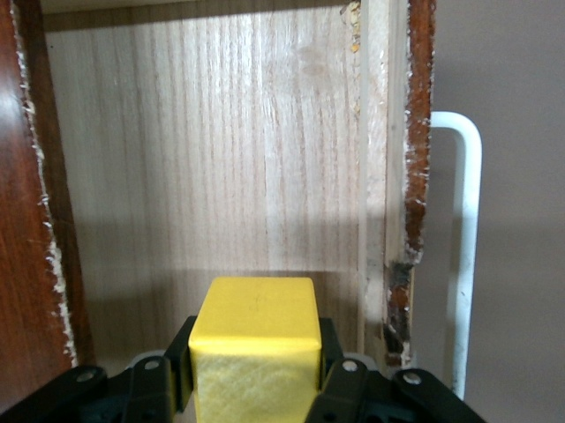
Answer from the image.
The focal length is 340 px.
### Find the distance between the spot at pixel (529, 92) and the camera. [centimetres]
27.5 centimetres

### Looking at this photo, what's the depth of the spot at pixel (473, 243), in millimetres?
166 millimetres

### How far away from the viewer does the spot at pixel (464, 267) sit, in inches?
6.6 inches

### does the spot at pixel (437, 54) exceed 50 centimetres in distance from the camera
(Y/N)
N

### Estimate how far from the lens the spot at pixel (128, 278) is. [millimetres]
231 millimetres

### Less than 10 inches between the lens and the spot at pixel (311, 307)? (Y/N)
Y

